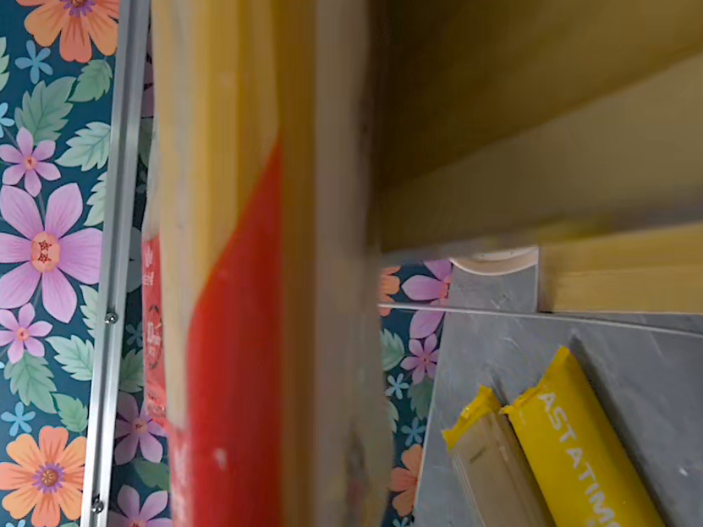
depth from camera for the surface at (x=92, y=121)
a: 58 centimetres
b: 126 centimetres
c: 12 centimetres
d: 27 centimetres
a

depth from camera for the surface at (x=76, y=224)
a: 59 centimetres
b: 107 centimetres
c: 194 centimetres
a

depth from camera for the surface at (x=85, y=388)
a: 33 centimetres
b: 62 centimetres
b

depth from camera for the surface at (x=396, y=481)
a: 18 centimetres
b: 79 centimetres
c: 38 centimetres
b

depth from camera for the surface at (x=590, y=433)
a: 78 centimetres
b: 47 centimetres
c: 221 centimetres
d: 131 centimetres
b

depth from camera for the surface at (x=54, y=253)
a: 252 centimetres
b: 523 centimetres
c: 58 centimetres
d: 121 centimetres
c

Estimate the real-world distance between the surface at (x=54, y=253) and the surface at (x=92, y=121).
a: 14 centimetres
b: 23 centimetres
a

